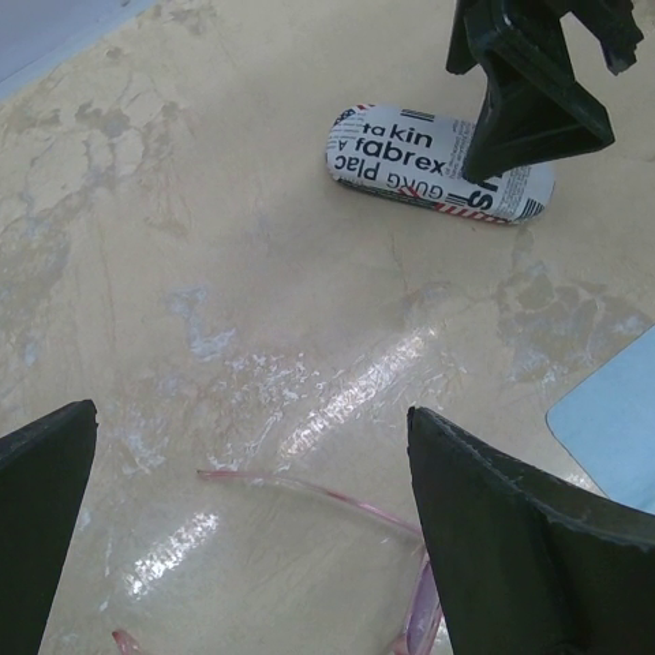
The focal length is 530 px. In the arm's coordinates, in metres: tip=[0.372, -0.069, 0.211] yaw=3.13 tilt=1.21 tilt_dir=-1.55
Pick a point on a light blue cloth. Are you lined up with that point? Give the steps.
Light blue cloth: at (632, 423)
Going straight down, the gripper lands at: (287, 482)
Offset right in the picture: about 0.221 m
Offset up in the picture: about 0.035 m
Picture right, in the arm's axes = (cos(yaw), sin(yaw)) = (cos(3.13), sin(3.13)) = (-1.000, 0.012)
Picture up, in the arm's axes = (-sin(yaw), cos(yaw)) = (-0.012, -1.000)
Move = offset right * picture right + offset up * picture up = 0.221 * (-1.000, 0.012) + 0.035 * (-0.012, -1.000) = (-0.221, -0.032) m
New position = tip + move = (0.372, -0.069) + (-0.221, -0.032) = (0.151, -0.101) m
Length of the move = sqrt((-0.221)^2 + (-0.032)^2) = 0.223 m
Lined up (within 0.02 m)? 0.223 >= 0.02, so no
